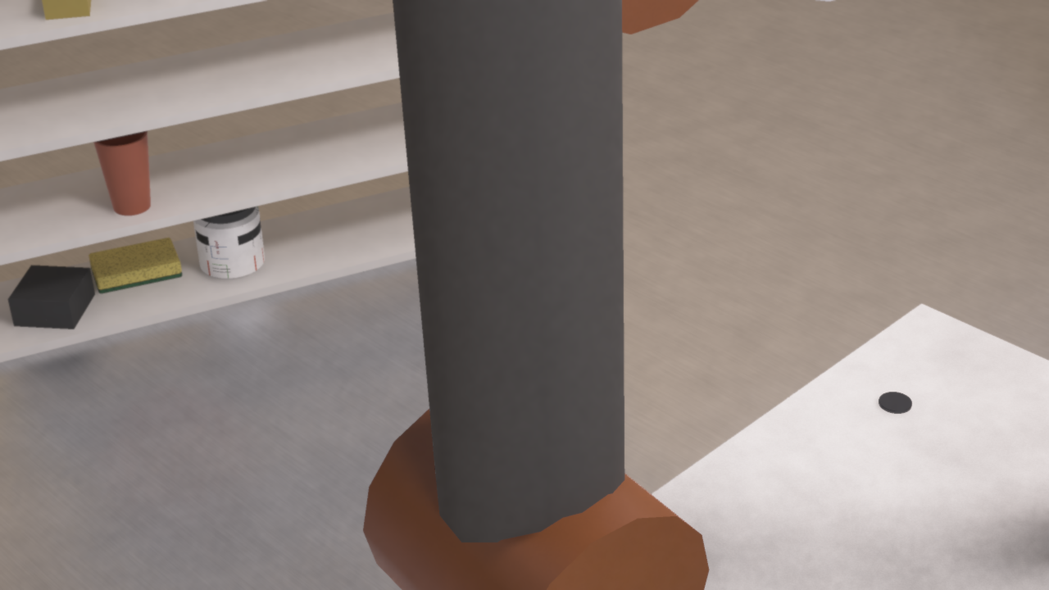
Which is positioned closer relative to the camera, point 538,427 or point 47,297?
point 538,427

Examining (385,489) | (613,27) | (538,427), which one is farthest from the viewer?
(385,489)

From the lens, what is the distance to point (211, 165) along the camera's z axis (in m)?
2.211

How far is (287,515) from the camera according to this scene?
184.0 centimetres

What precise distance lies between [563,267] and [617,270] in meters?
0.028

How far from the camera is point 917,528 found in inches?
32.26

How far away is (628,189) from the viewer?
2448mm

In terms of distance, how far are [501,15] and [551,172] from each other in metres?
0.048

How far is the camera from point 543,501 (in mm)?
502

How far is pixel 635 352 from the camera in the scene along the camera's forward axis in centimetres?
209.4

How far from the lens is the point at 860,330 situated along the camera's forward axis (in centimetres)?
212.8

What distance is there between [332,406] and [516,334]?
1564 mm

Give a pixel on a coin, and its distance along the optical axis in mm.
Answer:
[895,402], 904 mm

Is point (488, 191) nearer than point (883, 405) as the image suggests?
Yes

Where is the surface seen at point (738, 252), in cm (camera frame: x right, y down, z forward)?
(30.1, -5.9, 229.3)

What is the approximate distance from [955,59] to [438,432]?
2468 millimetres

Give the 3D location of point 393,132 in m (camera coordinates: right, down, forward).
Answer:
(-0.183, -0.228, 2.285)

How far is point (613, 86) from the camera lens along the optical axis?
44.3 cm
